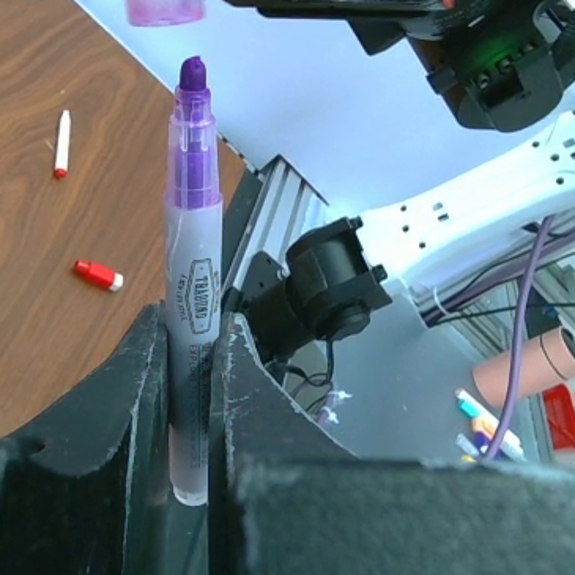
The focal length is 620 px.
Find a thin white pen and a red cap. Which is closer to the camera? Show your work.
Thin white pen: pixel (191, 248), depth ≈ 11.4 cm
Red cap: pixel (96, 276), depth ≈ 49.1 cm
Comparison: 11.4 < 49.1
Answer: thin white pen
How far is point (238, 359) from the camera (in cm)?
10.8
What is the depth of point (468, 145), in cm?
75.4
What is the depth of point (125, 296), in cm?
51.4
